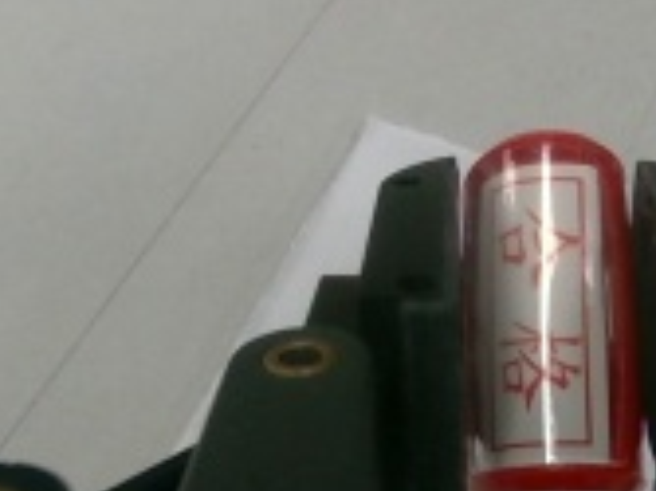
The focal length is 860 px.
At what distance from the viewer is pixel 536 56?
228 mm

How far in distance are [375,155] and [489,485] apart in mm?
132

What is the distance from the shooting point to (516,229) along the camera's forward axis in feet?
0.322

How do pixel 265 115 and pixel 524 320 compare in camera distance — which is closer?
pixel 524 320

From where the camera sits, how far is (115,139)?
0.740ft

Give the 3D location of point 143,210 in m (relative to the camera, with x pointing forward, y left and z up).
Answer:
(0.215, 0.042, 0.008)

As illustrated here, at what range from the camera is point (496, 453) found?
0.301ft

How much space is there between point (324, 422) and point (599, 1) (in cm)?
20.0

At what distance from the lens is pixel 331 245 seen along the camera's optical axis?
0.203m

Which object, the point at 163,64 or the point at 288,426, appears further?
the point at 163,64

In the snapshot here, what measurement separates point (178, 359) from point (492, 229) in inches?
4.38

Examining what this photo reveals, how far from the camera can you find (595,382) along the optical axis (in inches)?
3.57

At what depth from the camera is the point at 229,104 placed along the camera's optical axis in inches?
8.98

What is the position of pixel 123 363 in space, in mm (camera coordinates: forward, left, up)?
(196, 43, -26)

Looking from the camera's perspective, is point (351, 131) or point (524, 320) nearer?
point (524, 320)

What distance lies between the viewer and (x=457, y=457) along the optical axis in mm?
86

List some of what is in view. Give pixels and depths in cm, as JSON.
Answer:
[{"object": "red stamp", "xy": [551, 331], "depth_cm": 9.3}]

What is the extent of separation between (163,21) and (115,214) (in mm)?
60
